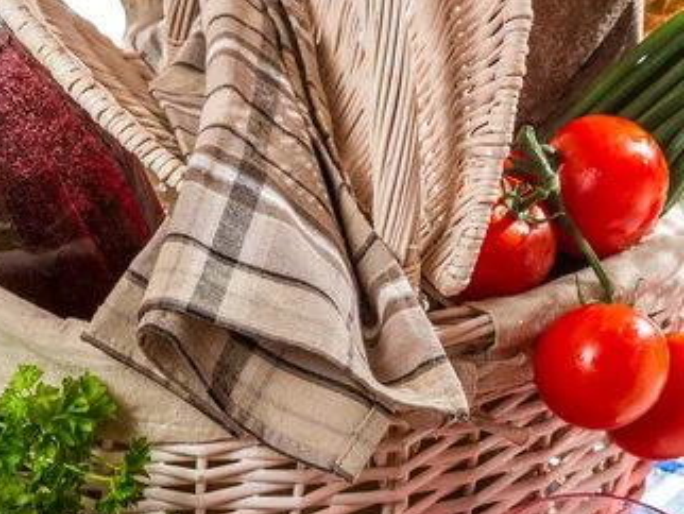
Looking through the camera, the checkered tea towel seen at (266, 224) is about one hundred ten centimetres away.
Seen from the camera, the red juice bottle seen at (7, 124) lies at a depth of one hundred twenty-two centimetres.
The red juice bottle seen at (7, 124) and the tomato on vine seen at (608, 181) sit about thirty-three centimetres from each other.
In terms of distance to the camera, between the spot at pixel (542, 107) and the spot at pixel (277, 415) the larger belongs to the spot at pixel (542, 107).
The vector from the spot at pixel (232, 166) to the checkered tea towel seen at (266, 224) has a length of four centimetres.
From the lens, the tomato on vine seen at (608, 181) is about one hundred sixteen centimetres away.
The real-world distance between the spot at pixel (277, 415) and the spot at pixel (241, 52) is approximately twenty centimetres.
